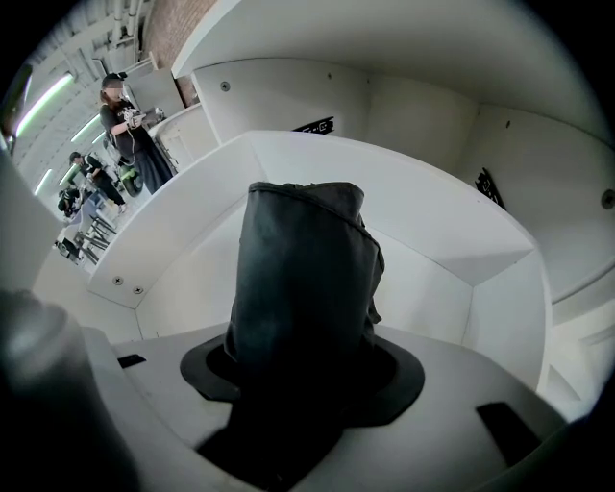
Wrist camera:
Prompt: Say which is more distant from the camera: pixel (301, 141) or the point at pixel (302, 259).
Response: Pixel (301, 141) is the farther one.

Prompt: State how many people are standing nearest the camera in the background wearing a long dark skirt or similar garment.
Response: One person

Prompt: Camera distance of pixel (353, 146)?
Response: Depth: 9.8 cm.

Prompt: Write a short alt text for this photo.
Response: A fisheye view of a dark fabric object standing in front of a white open compartment, with people in a workshop-like room behind.

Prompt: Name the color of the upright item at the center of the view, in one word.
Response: Black

